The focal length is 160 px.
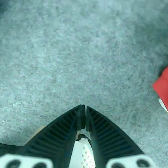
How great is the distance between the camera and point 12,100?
0.24 meters

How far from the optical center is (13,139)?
27.6cm

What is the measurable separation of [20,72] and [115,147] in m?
0.18

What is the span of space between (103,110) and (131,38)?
11.0 centimetres

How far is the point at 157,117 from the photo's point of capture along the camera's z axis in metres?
0.23

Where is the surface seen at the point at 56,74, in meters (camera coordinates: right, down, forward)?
(-0.037, -0.014, 0.218)

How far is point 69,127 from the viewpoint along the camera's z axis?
0.10 m

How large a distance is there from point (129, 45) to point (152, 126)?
5.33 inches

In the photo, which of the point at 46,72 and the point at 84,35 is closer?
the point at 84,35

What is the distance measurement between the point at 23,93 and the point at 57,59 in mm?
74

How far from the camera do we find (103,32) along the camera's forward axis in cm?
18.9

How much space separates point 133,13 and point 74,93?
5.04 inches

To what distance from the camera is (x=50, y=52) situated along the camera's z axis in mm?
206

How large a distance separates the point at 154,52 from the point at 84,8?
100mm

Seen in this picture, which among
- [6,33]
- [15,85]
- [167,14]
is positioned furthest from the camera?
[15,85]

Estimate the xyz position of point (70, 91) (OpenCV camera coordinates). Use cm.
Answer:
(-1.9, 1.0, 22.7)

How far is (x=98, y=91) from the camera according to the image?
0.732ft

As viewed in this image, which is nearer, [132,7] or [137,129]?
[132,7]

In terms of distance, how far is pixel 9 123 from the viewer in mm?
262

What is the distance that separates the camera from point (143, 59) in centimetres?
19.8

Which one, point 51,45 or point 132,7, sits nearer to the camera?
point 132,7

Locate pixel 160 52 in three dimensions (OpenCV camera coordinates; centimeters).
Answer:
(9.6, -4.0, 19.2)

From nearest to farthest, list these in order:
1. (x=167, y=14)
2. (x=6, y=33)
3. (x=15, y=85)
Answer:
1. (x=167, y=14)
2. (x=6, y=33)
3. (x=15, y=85)
